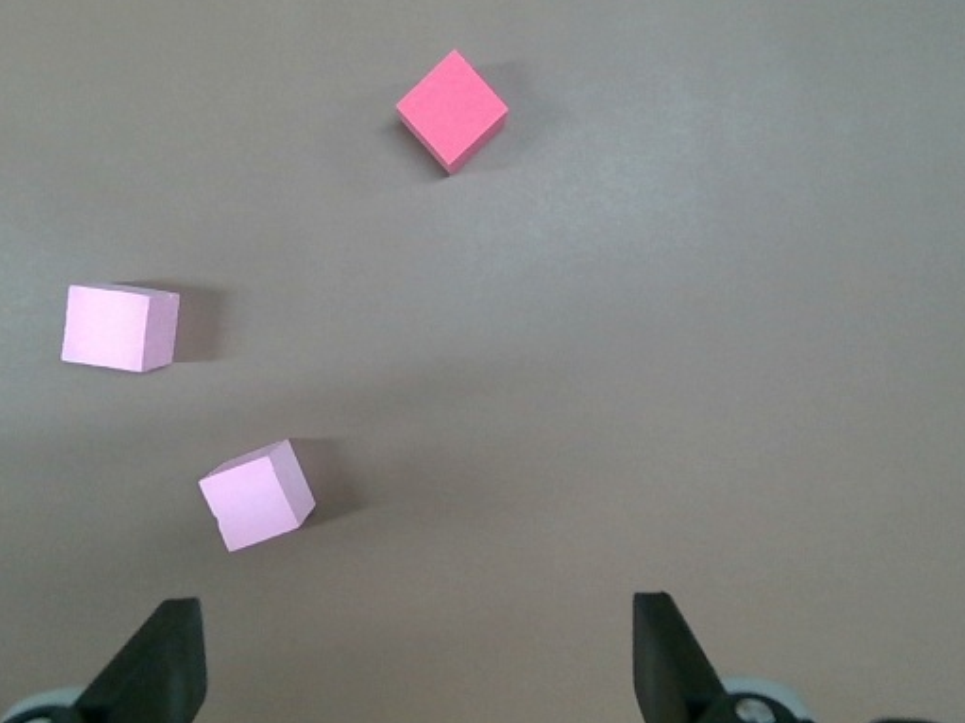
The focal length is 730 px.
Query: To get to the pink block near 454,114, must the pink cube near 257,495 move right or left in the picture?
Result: Right
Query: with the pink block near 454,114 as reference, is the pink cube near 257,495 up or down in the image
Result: Down
